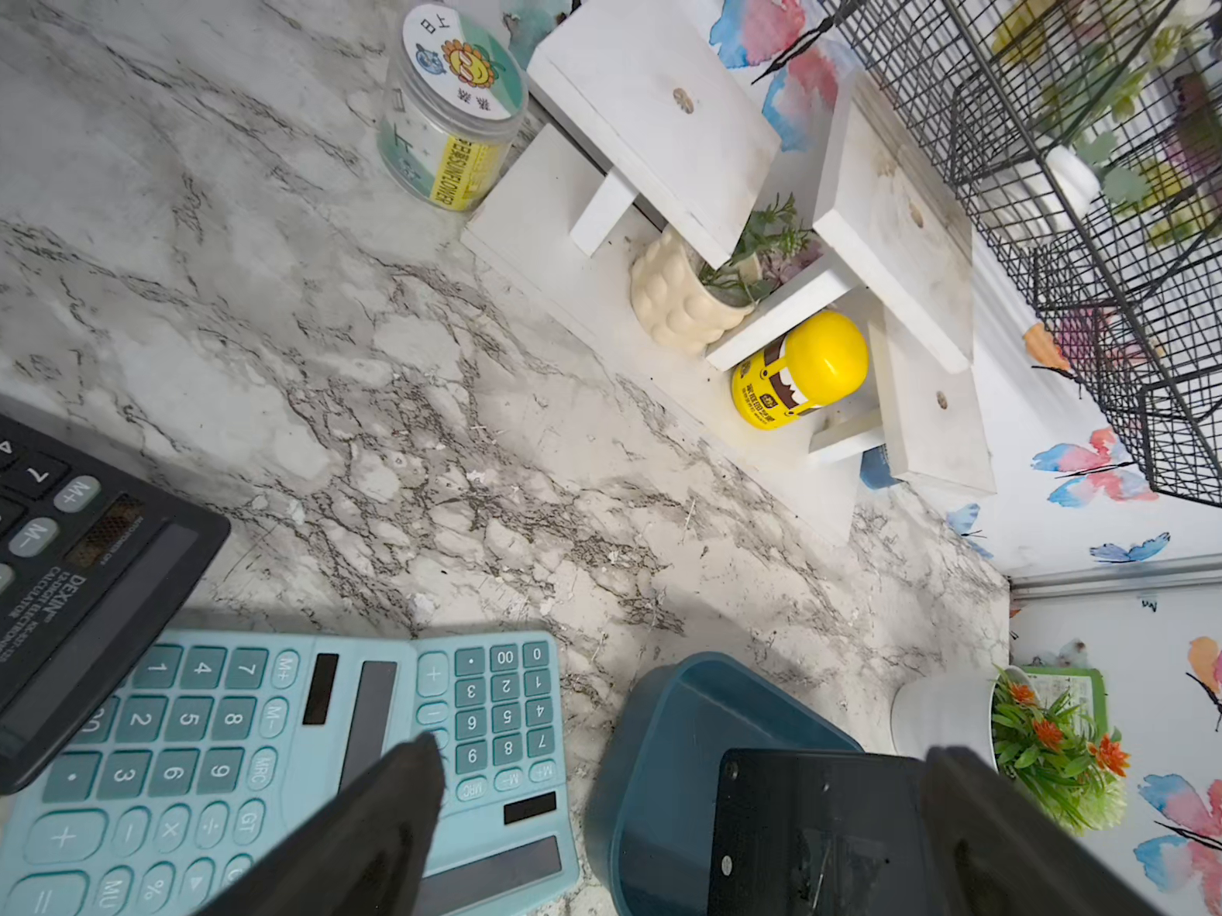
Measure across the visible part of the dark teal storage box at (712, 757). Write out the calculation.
Physical size ≈ 16.8 cm
Edges: (603, 882), (775, 687)
Size in pixels = √((775 - 603)² + (882 - 687)²) = 260 px
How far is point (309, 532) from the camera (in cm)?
30.8
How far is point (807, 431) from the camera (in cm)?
58.0
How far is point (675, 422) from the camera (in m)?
0.490
